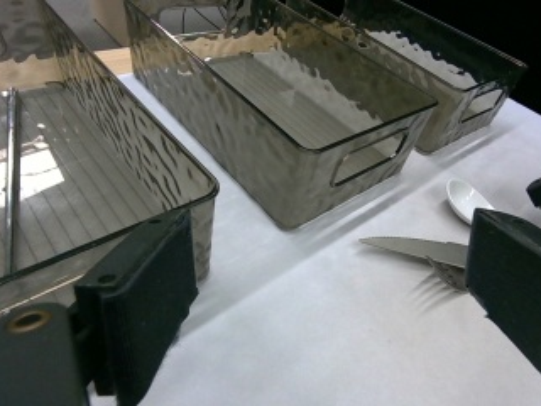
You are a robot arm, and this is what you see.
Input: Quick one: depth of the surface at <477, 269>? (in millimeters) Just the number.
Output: 88
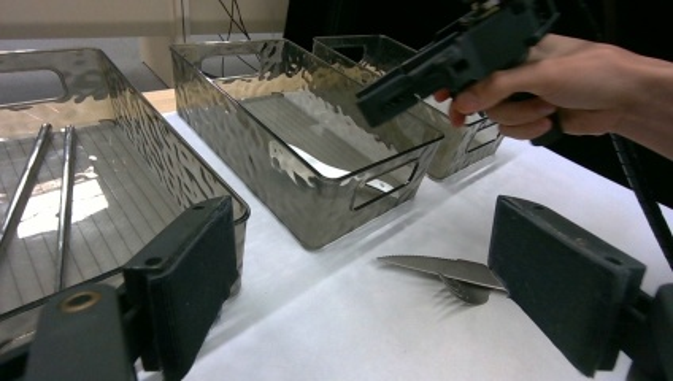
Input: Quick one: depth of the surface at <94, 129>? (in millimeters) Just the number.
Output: 343
